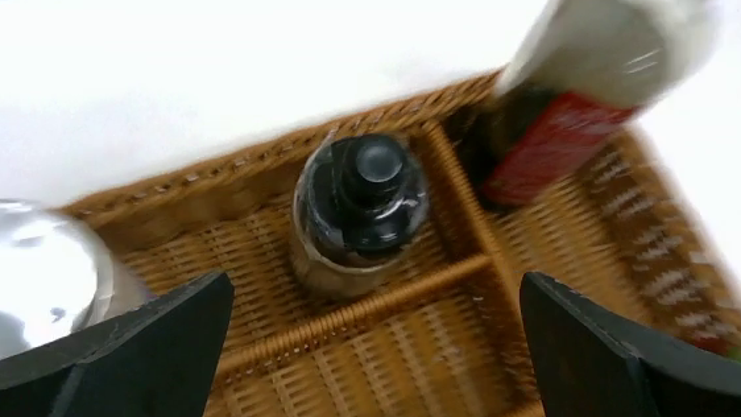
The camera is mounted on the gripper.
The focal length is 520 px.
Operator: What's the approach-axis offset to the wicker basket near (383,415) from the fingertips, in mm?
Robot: around 25 mm
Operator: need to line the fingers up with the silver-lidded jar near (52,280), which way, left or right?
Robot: left
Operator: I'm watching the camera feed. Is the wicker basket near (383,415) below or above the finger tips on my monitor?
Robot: below
